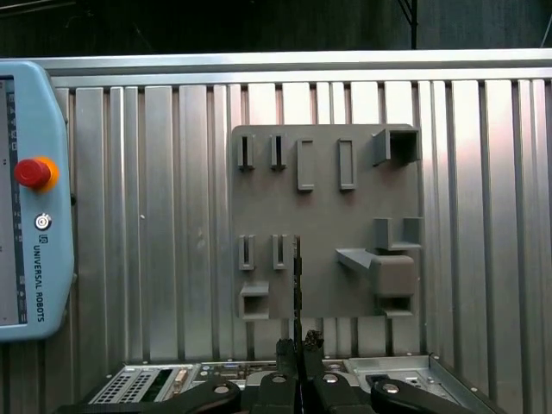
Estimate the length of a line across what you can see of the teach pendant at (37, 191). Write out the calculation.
Physical size ≈ 28.6 cm
Endpoints: (37, 65), (37, 338)
Size in pixels = 338 - 65 = 273 px
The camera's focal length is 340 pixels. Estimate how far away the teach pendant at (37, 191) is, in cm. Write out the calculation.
Distance from the camera = focal length * physical size / size in pixels = 340 * 28.6 / 273 = 35.6 cm
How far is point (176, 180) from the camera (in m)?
0.39
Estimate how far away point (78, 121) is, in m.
0.39
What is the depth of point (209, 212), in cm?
38.8
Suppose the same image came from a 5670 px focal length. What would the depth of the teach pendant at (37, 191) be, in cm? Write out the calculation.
Distance from the camera = focal length * physical size / size in pixels = 5670 * 28.6 / 273 = 594.0 cm
